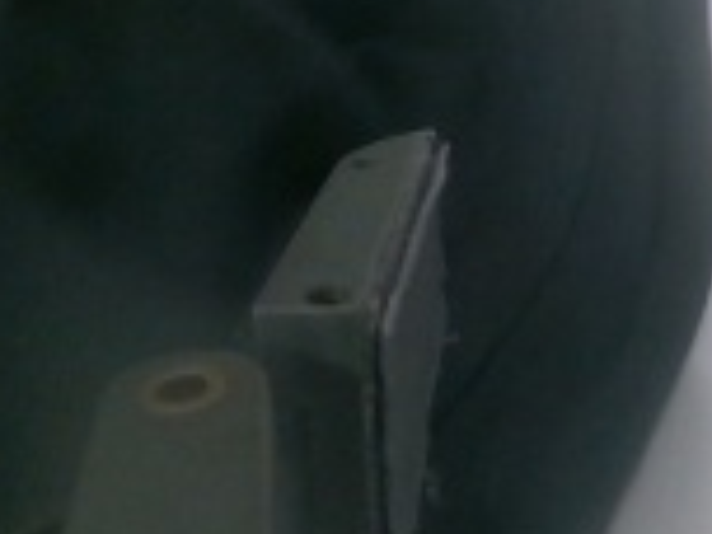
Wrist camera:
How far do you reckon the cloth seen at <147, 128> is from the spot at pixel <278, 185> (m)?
0.02
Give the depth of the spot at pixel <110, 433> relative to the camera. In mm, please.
68
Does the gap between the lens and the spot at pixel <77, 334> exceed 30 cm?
No.
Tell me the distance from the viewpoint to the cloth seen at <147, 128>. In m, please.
0.17
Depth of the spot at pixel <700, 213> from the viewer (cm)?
15
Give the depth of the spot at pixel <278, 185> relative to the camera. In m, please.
0.17
